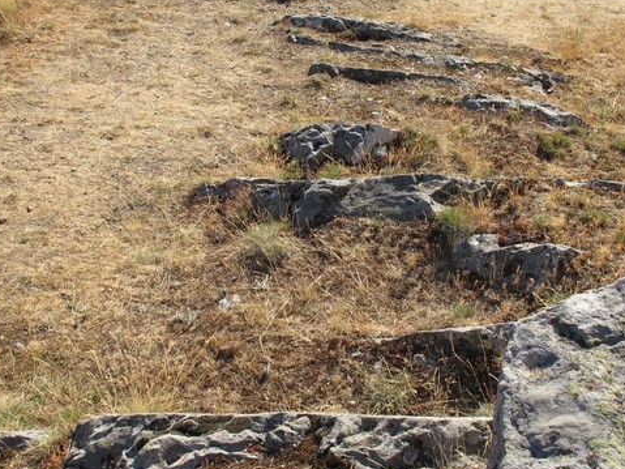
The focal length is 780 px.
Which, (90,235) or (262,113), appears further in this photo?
(262,113)

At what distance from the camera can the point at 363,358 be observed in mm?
5268

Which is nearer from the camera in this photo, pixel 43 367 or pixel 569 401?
pixel 569 401

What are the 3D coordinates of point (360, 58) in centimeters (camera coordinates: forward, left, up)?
(1022, -64, 233)

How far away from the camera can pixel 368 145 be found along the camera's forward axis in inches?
303

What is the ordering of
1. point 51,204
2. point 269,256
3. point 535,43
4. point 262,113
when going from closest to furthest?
1. point 269,256
2. point 51,204
3. point 262,113
4. point 535,43

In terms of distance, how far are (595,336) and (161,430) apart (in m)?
2.50

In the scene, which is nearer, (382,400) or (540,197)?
(382,400)

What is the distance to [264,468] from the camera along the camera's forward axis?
13.8 feet

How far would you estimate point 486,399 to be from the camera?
482cm

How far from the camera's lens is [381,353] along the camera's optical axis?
207 inches

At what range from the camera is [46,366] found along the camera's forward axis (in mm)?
5628

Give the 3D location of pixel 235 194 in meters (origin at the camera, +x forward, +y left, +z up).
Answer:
(7.30, 0.72, 0.38)

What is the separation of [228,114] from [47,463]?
5277mm

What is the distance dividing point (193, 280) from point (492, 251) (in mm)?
2392

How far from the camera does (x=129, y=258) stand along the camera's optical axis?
6708 millimetres

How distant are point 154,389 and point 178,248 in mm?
1816

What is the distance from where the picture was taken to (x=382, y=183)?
685 centimetres

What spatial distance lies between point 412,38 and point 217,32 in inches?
113

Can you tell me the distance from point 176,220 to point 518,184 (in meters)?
3.10

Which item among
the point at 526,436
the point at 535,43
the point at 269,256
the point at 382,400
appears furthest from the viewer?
the point at 535,43

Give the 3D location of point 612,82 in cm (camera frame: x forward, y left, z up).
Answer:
(948, -369, 186)

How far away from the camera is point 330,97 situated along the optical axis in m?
9.31
